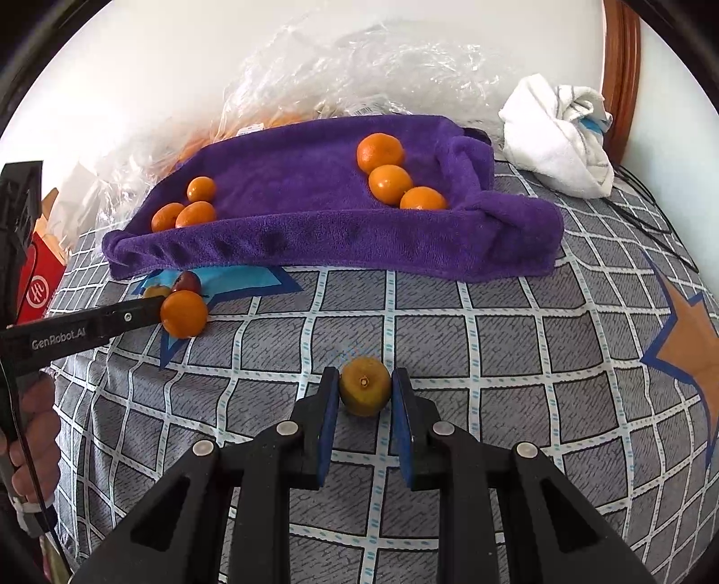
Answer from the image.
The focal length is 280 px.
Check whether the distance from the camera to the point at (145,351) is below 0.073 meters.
No

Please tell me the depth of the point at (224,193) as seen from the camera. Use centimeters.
25.4

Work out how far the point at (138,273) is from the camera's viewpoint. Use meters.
0.205

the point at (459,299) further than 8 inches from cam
No

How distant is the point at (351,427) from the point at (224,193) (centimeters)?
26.6

